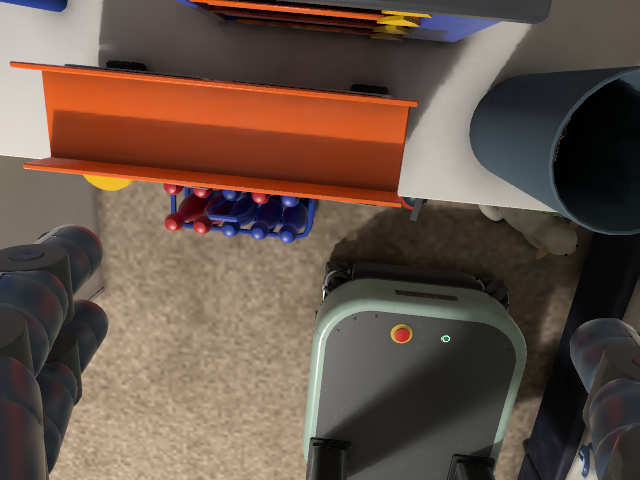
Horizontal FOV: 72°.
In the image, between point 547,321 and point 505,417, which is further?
point 547,321

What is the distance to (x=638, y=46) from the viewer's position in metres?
0.457

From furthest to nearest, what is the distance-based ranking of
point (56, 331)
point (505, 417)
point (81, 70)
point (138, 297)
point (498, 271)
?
point (138, 297) > point (498, 271) > point (505, 417) > point (81, 70) > point (56, 331)

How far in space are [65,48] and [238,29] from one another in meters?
0.195

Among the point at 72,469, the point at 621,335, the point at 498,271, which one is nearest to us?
the point at 621,335

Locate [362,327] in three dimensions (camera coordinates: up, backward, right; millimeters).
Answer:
(-193, -979, 94)

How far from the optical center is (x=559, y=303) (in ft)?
3.981

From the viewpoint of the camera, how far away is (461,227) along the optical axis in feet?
3.805

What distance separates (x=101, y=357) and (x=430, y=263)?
1.026m

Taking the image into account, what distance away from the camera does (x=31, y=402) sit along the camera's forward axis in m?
0.062

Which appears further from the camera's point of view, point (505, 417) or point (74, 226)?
point (505, 417)

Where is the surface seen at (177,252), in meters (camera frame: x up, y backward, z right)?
(-0.035, -1.230, -0.396)

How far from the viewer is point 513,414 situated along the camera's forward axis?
1340 mm

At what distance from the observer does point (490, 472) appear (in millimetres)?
1046

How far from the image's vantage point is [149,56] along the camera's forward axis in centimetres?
48.7

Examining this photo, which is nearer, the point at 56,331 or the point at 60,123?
the point at 56,331

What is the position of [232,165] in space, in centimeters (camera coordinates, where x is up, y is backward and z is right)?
(7.1, -42.4, -8.4)

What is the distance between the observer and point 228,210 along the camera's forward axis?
107.3 centimetres

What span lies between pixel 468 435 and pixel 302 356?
19.55 inches

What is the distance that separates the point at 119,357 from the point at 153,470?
44.5 centimetres

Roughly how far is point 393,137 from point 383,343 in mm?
671

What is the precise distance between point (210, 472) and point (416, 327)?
0.971 metres

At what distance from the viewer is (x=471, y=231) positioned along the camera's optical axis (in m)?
1.162
